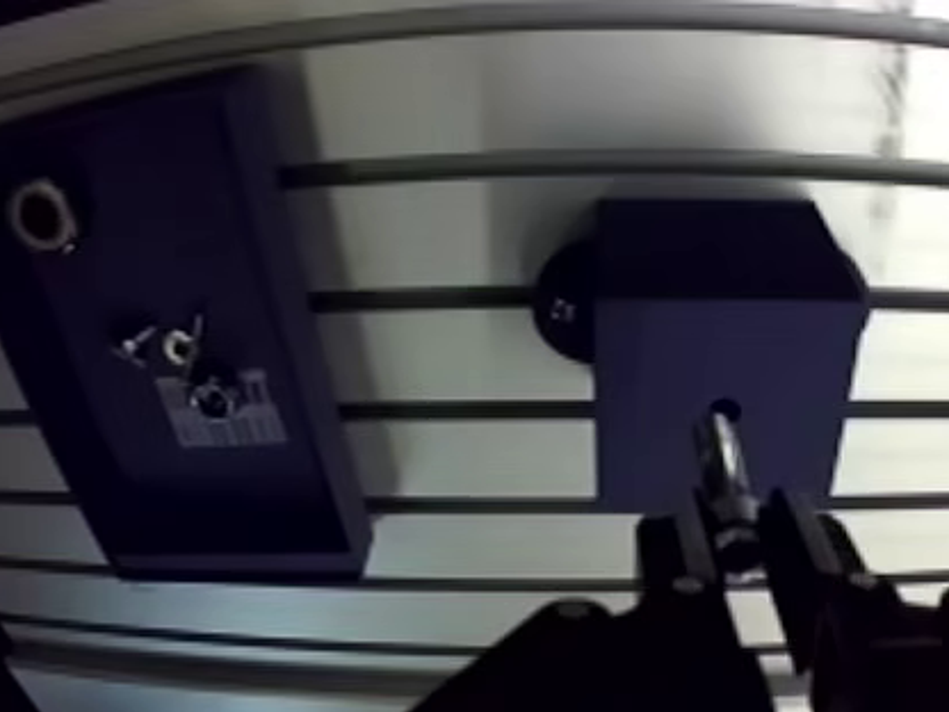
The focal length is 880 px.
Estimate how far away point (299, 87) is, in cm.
25.9
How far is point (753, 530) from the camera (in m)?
0.17
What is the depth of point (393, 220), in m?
0.29
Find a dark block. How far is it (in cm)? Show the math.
Pixel: (733, 304)
Edges: (596, 356), (854, 356)
Size in pixels = 854 - 596 = 258 px
Real size ≈ 7.2 cm
Distance from the camera = focal length * real size / size in pixels = 880 * 7.2 / 258 = 24.6 cm
